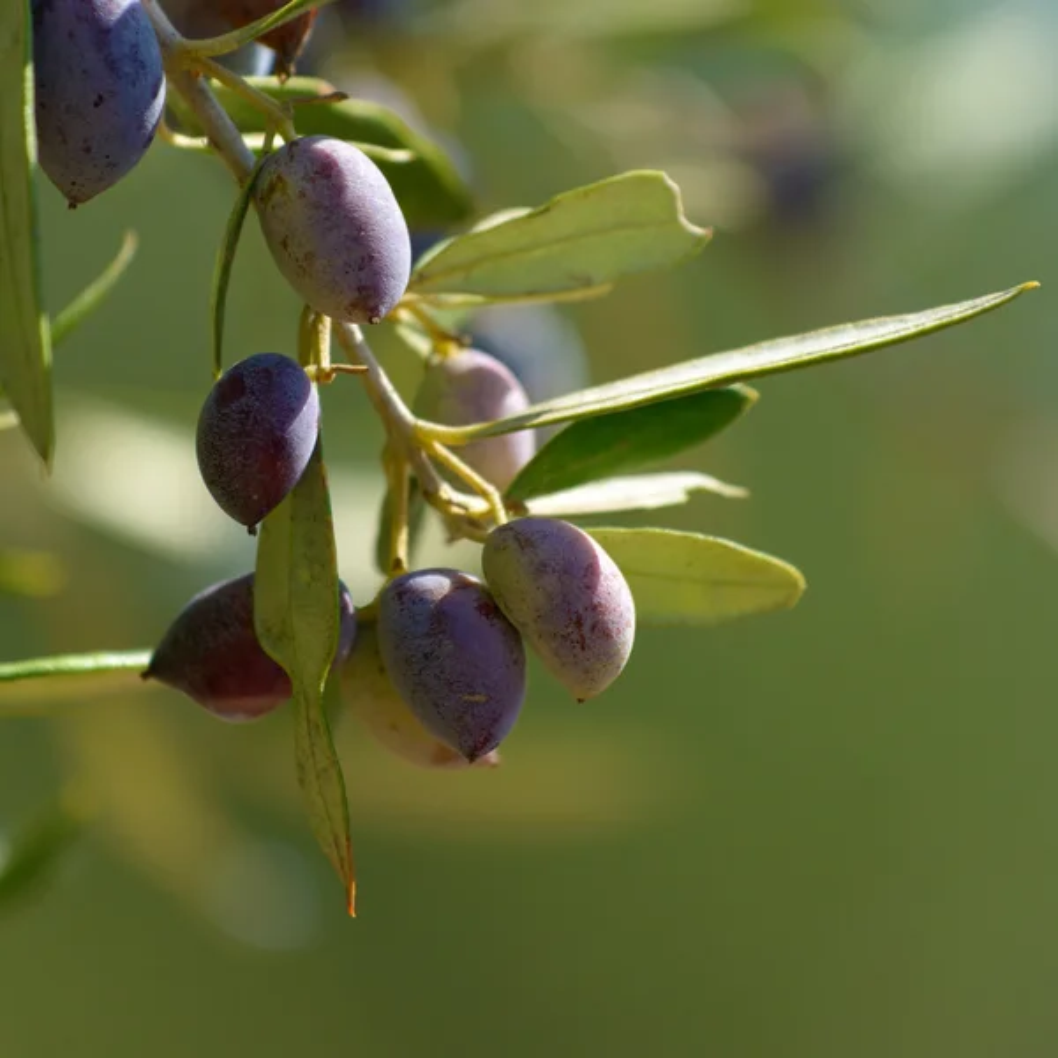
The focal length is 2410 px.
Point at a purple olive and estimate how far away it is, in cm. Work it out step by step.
Pixel: (231, 653)
Opposite edges: (147, 667), (355, 635)
Span in pixels = √((355 − 147)² + (667 − 635)²) = 210 px
True span ≈ 2.2 cm
Distance from the camera = focal length × true span ÷ span in pixels = 2410 × 2.2 ÷ 210 = 25.2 cm
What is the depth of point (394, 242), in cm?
22.7
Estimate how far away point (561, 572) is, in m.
0.234
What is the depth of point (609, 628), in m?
0.237
